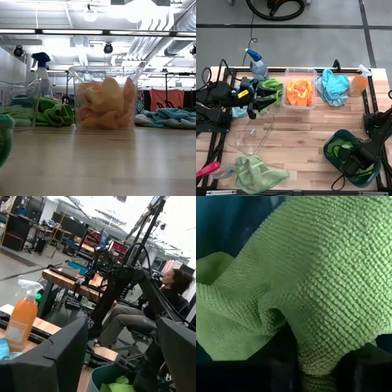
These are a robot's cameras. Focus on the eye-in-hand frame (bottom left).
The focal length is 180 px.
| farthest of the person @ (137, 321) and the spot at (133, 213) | the spot at (133, 213) |
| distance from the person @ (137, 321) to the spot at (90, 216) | 14 ft |
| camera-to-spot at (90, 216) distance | 17 ft |
